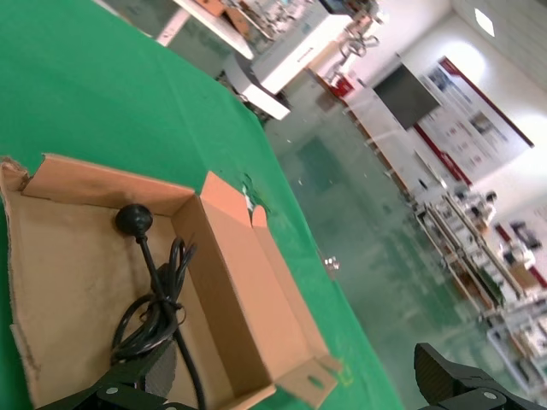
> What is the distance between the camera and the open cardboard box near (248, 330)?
It's about 350 mm away.
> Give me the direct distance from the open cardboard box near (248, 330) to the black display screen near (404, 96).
Roughly 7328 mm in a straight line.
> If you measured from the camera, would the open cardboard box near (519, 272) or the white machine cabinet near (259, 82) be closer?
Should be the white machine cabinet.
